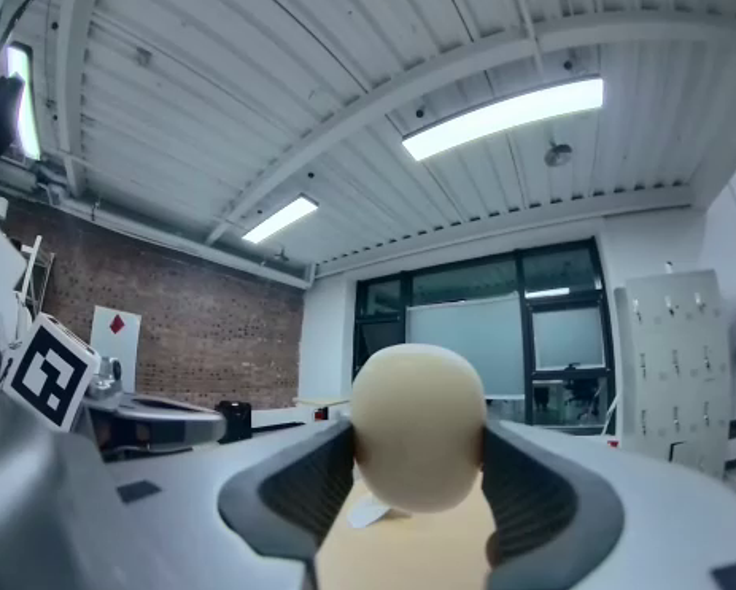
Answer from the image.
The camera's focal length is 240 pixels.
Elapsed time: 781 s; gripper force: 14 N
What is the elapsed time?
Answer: 781 s
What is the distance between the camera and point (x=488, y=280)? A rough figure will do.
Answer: 2.7 m
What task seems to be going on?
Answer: Gripping a pale, rounded object.
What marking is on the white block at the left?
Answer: It has a black-and-white square marker, like a fiducial tag.
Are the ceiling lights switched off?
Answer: No, they're on.
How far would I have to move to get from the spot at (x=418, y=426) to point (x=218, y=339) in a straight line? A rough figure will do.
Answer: 3.8 m
